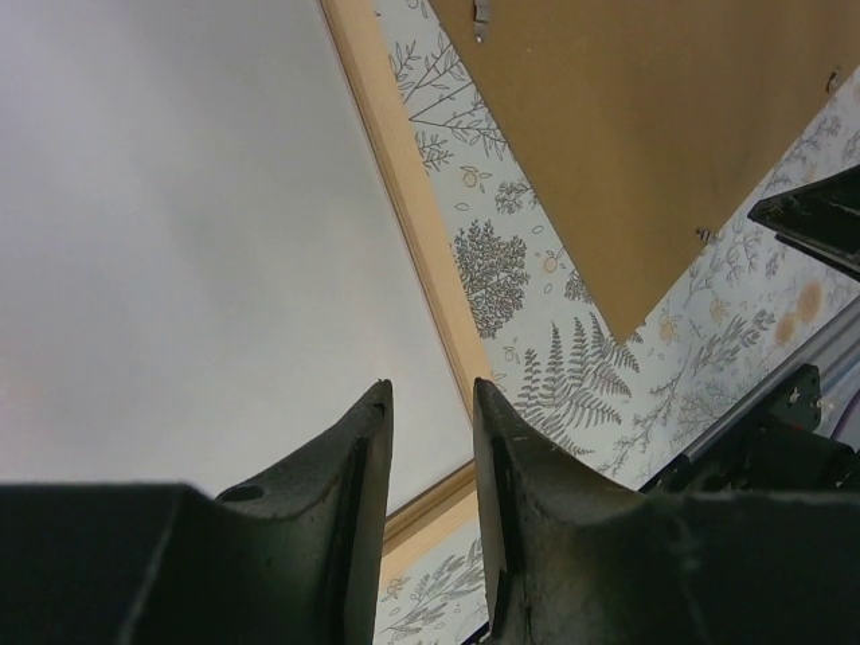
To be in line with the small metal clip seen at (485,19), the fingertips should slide 1 inch right.
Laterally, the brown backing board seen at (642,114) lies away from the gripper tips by 5 inches right.
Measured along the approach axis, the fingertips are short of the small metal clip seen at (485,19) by 8 inches.
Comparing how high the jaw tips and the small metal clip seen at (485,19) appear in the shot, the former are lower.
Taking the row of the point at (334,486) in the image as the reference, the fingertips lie above it.
